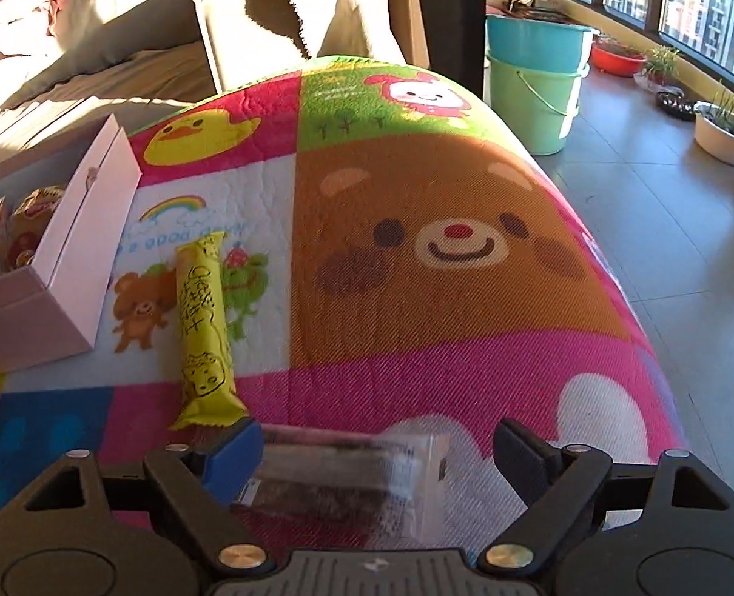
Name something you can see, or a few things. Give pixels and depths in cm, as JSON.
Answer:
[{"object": "yellow snack stick", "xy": [202, 326], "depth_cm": 20.6}, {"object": "play mat", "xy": [461, 284], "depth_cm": 23.0}, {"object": "box", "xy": [85, 247], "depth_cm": 24.4}]

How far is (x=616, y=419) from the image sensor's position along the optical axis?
0.570 feet

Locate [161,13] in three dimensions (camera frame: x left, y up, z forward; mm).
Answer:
(577, 805, 992)

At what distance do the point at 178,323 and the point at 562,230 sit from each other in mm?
240

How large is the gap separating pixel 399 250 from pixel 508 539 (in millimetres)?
202

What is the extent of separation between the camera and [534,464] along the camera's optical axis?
99mm

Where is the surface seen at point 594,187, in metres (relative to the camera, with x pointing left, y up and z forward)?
(-0.686, 0.343, 1.225)

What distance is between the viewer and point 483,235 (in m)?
0.253

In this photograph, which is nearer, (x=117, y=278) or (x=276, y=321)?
(x=276, y=321)

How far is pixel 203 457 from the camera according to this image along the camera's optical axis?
0.314 feet

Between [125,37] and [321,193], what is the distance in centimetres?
119.8

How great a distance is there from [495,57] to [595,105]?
78.7 centimetres

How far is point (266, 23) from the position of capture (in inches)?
23.03

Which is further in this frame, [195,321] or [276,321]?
[276,321]

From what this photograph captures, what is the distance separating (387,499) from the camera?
159mm

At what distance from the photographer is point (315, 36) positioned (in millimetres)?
605

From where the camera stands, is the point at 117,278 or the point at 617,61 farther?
the point at 617,61

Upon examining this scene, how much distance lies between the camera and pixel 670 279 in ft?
3.152
